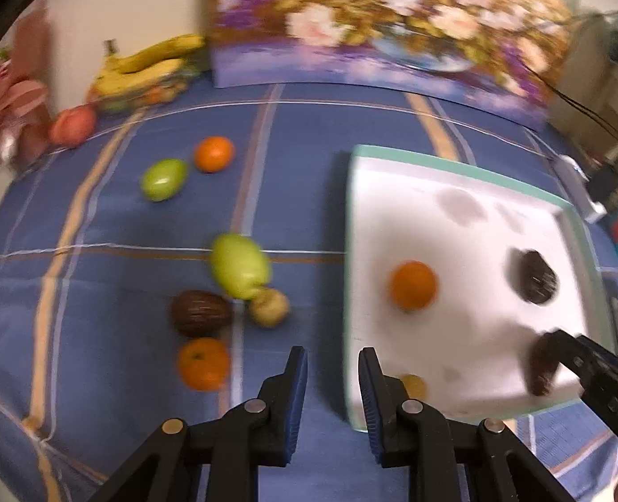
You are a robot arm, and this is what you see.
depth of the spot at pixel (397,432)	6.3 centimetres
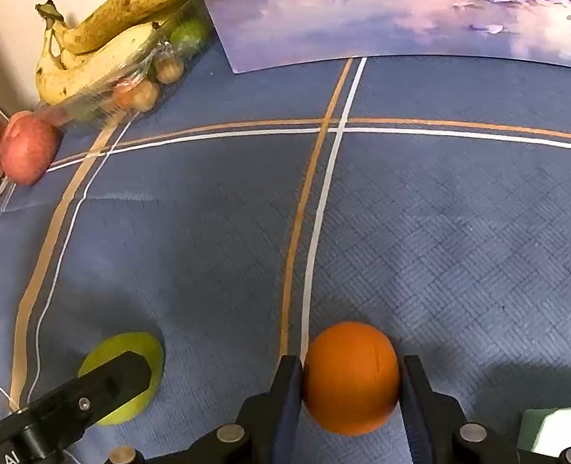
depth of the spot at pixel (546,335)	10.2 centimetres
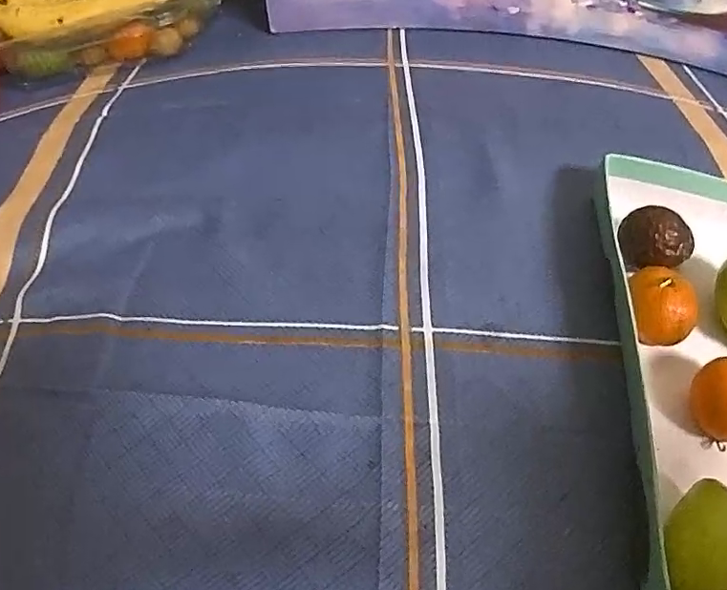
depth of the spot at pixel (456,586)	18.1 centimetres
